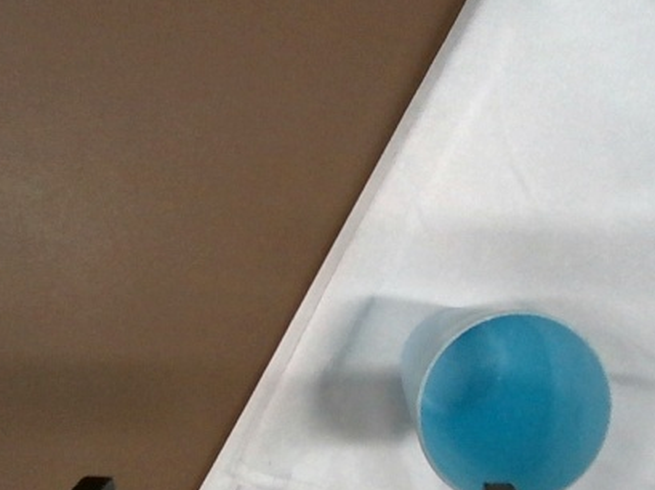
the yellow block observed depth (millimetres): Can't see any yellow block
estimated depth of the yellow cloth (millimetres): No yellow cloth visible
